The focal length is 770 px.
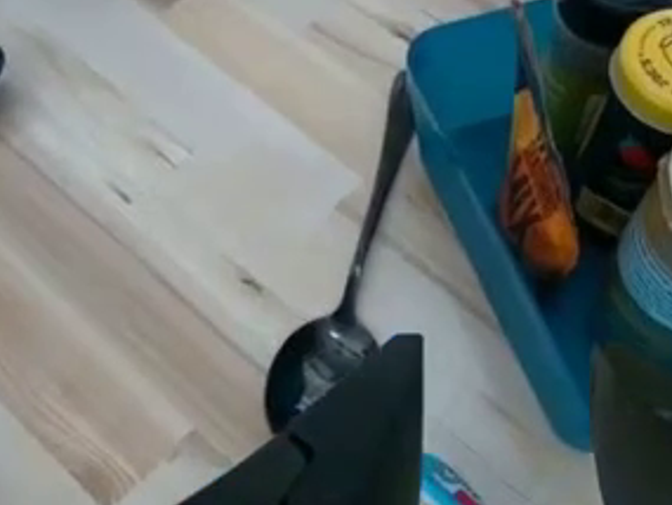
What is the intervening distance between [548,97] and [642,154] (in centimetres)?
6.1

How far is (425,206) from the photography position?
36.0 centimetres

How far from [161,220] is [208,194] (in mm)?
24

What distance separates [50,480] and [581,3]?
0.900 feet

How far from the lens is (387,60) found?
401 millimetres

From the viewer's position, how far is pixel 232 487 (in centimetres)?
6.6

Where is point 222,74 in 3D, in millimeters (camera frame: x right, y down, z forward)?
(-56, -91, 401)

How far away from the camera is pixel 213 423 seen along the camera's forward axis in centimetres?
32.1

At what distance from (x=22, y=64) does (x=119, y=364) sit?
17.3 centimetres

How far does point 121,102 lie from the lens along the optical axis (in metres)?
0.395

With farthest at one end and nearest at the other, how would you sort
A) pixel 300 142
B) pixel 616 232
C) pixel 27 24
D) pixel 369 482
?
pixel 27 24, pixel 300 142, pixel 616 232, pixel 369 482

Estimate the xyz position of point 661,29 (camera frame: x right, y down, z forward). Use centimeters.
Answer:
(11.7, -8.0, 26.1)

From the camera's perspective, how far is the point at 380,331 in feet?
1.093

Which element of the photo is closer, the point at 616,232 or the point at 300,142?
the point at 616,232

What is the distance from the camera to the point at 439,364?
32.5 centimetres

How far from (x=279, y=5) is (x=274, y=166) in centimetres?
10.3

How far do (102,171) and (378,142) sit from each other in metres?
0.131

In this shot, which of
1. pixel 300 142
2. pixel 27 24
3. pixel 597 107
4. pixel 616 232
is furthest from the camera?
pixel 27 24

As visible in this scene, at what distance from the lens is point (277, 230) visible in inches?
14.13

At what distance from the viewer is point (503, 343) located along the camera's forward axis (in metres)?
0.328

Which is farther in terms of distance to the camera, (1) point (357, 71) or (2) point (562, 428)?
(1) point (357, 71)

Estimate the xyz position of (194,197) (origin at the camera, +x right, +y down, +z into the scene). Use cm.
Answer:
(-6.4, -2.6, 36.9)

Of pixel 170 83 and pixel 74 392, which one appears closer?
pixel 74 392
